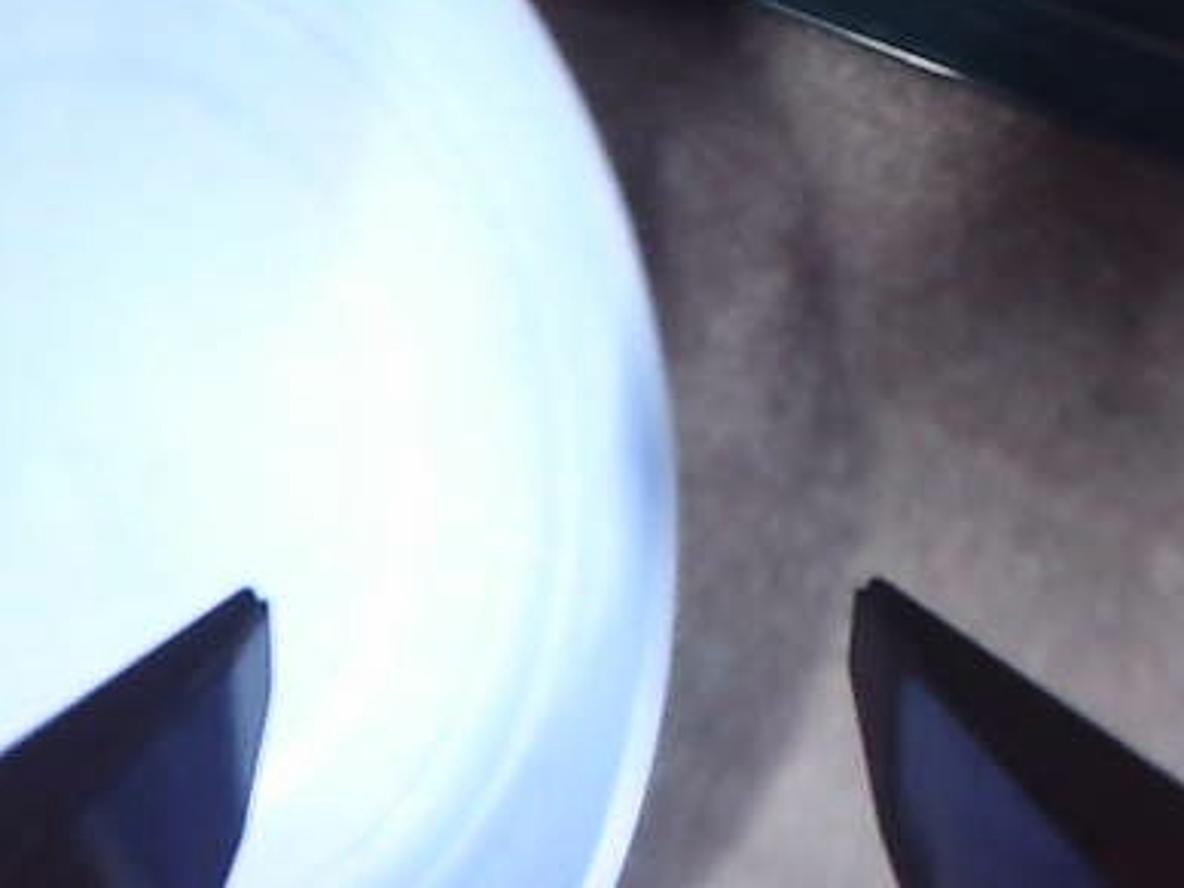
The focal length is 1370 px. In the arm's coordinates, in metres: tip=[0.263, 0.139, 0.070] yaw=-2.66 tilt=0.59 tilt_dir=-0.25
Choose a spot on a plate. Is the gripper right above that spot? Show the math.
Plate: pixel (96, 227)
Where the gripper would land: (668, 583)
Offset right in the picture ≈ -0.092 m
Offset up in the picture ≈ 0.040 m
Picture right, in the arm's axes = (cos(yaw), sin(yaw)) = (cos(-2.66), sin(-2.66)) = (-0.886, -0.463)
Picture up, in the arm's axes = (-sin(yaw), cos(yaw)) = (0.463, -0.886)
Move = offset right × picture right + offset up × picture up = -0.092 × (-0.886, -0.463) + 0.040 × (0.463, -0.886) = (0.100, 0.007) m
Target = tip + move = (0.263, 0.139) + (0.100, 0.007) = (0.363, 0.146) m
Length of the move = √(0.100² + 0.007²) = 0.100 m
Lined up (within 0.02 m)? 0.100 ≥ 0.02, so no
